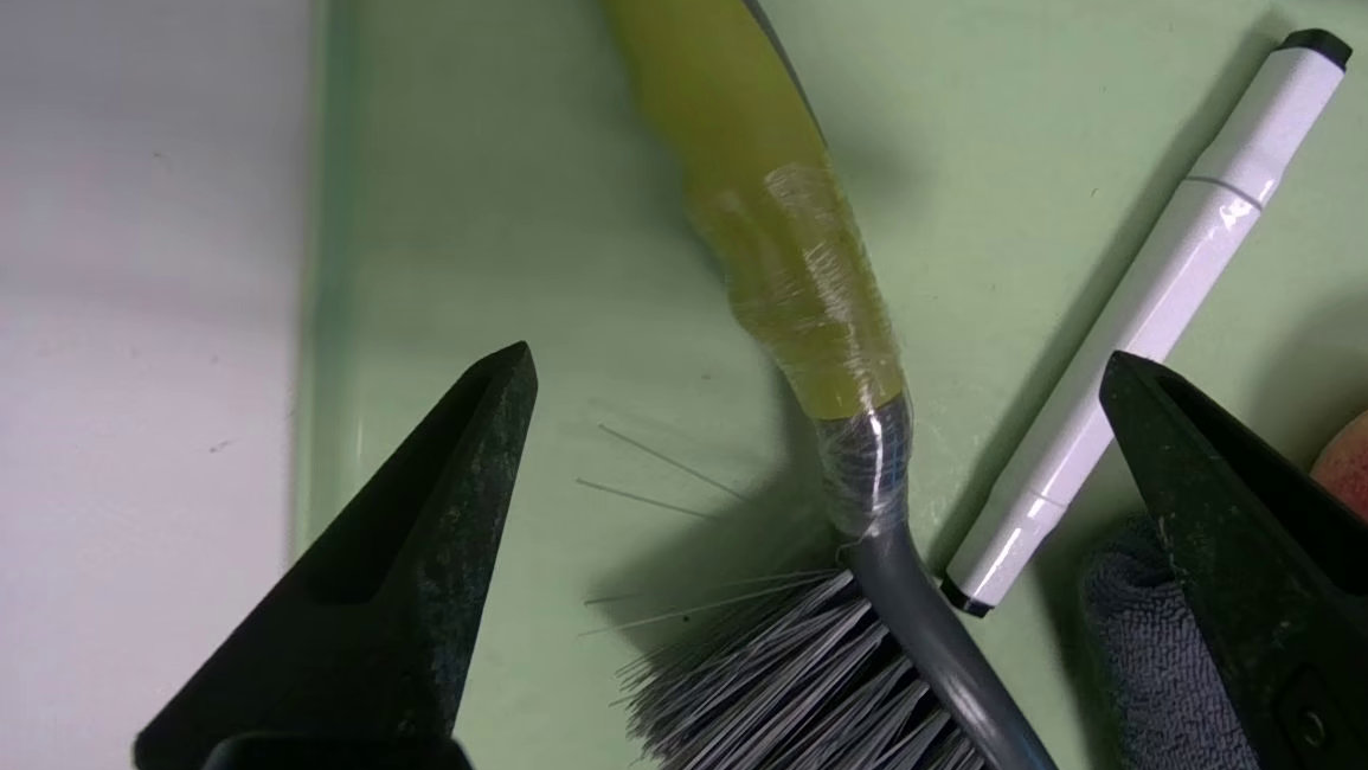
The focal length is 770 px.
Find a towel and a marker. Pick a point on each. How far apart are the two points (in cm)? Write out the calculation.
Towel: pixel (1156, 672), depth ≈ 17.6 cm
Marker: pixel (1173, 294), depth ≈ 17.5 cm
Offset across the image ≈ 8.8 cm
Depth offset = 17.6 - 17.5 = 0.1 cm
Total distance = sqrt(offset across the image^2 + depth offset^2) = sqrt(8.8^2 + 0.1^2) = 8.8 cm
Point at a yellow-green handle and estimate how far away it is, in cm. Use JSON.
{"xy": [769, 223], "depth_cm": 14.0}
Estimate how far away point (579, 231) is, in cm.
16.5
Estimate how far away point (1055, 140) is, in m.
0.175
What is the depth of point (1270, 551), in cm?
8.1
